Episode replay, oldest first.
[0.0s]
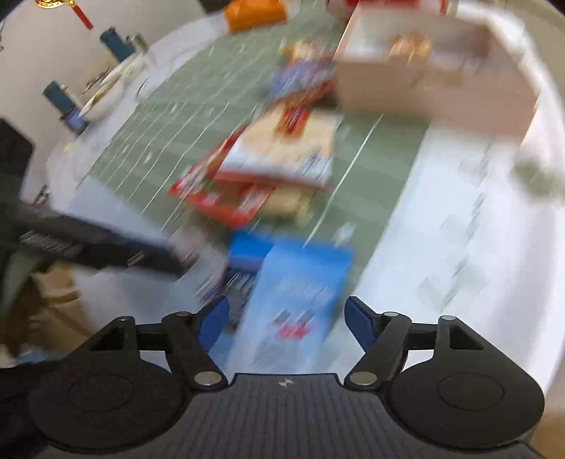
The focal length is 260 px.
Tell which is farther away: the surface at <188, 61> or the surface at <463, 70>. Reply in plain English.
The surface at <188, 61> is further.

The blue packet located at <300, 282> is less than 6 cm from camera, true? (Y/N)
N

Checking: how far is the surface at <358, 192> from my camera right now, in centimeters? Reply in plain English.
20.3 cm or so.

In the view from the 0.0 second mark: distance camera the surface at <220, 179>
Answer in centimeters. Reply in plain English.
20.6 cm or so.

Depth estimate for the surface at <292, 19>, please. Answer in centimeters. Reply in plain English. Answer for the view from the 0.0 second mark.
41.5 cm from the camera.

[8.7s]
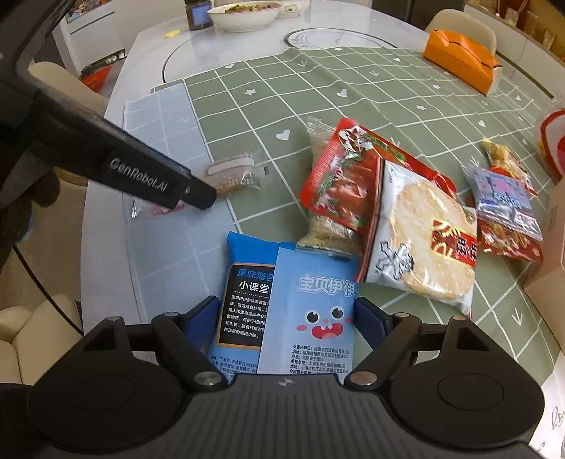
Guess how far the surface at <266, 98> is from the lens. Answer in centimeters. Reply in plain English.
I'd estimate 27.5 cm.

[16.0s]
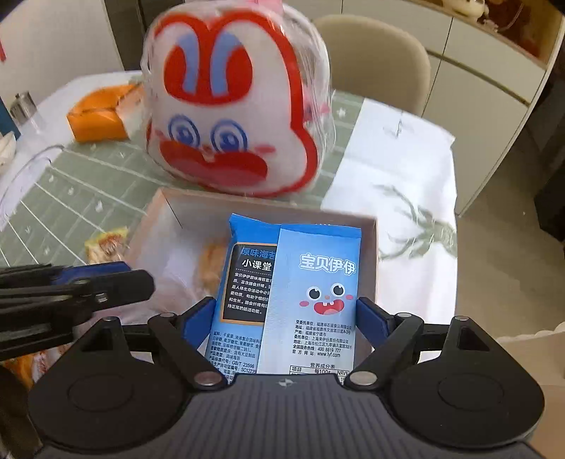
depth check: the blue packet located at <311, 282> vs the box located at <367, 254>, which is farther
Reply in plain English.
The farther one is the box.

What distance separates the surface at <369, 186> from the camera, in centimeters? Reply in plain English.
The depth is 28.9 cm.

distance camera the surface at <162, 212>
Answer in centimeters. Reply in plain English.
Roughly 21.7 cm.

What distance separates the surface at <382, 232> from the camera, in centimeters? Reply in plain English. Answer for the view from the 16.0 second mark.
About 26.0 cm from the camera.

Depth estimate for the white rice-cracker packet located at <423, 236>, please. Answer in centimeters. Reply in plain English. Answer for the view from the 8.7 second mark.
Around 14.8 cm.

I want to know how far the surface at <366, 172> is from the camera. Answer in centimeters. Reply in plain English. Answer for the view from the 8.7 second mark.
Maybe 18.0 cm.

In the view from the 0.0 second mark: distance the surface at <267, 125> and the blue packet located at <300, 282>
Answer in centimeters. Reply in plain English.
Best guess: 14.1 cm.

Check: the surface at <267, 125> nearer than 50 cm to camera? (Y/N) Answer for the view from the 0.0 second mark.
Y

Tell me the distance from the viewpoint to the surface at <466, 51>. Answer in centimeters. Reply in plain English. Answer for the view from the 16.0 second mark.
It's about 59.4 cm away.

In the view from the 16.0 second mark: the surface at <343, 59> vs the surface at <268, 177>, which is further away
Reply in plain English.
That would be the surface at <343, 59>.

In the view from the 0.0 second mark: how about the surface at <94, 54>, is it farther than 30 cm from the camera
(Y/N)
Y

